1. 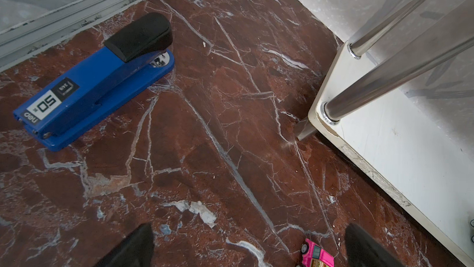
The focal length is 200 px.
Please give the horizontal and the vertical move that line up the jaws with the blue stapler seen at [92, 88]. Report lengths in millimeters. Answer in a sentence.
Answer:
For a straight-on approach to the blue stapler seen at [92, 88], shift the end effector 132 mm left and 37 mm up.
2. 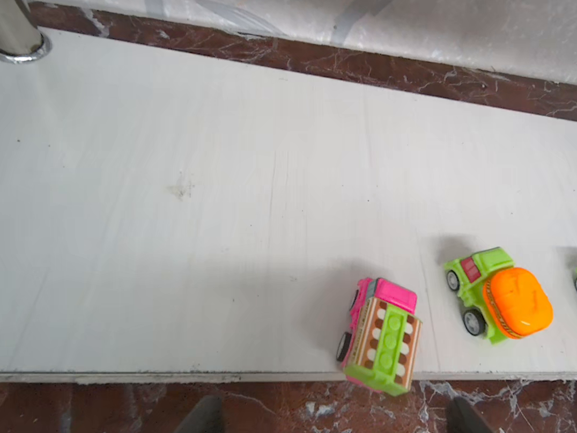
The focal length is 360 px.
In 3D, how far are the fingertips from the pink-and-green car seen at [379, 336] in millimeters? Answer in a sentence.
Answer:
The distance separating the pink-and-green car seen at [379, 336] from the fingertips is 58 mm.
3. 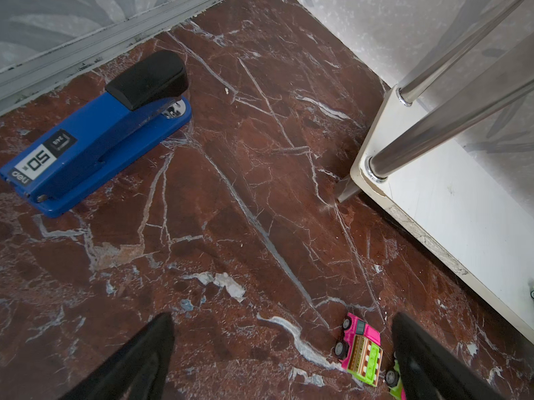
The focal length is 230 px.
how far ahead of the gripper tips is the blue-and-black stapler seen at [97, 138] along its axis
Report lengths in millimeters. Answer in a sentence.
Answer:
Along the tool axis, the blue-and-black stapler seen at [97, 138] sits beyond the tool tip by 102 mm.
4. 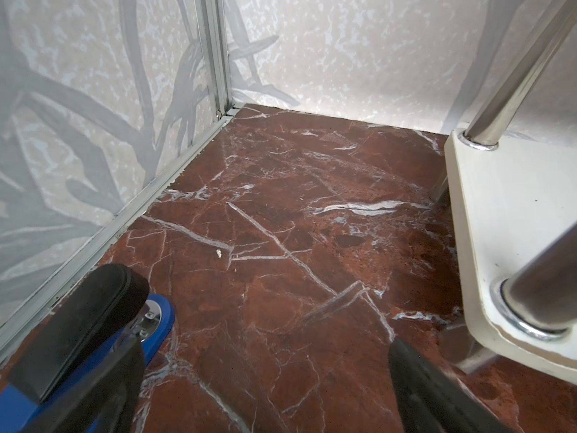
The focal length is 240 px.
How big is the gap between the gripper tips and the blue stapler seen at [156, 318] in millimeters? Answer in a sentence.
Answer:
The gap from the gripper tips to the blue stapler seen at [156, 318] is around 113 mm.
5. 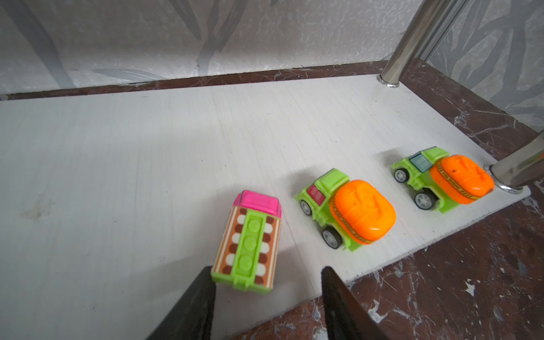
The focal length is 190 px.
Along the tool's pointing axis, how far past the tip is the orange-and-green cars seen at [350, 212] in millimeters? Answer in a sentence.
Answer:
Ignoring sideways offset, the orange-and-green cars seen at [350, 212] are ahead of the fingertips along the gripper's pointing direction by 16 mm.
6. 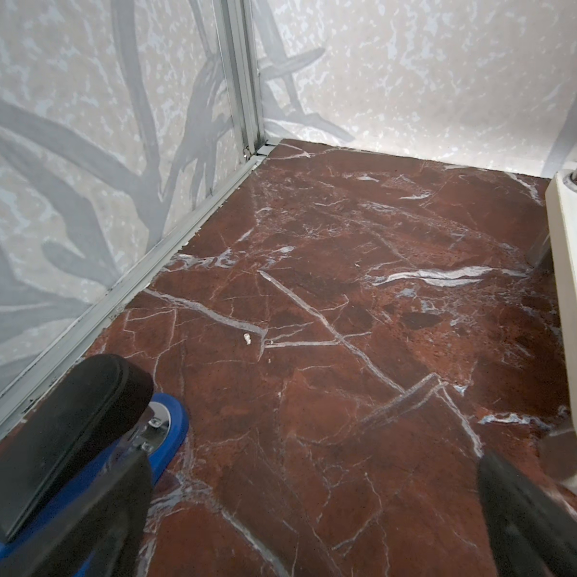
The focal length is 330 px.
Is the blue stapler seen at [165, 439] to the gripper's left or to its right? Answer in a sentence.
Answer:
To center on the blue stapler seen at [165, 439], the arm must translate left.
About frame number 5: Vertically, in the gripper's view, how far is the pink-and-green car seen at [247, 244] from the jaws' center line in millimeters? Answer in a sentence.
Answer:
Looking through the wrist camera, the vertical separation between the gripper's forward line and the pink-and-green car seen at [247, 244] is 24 mm up.
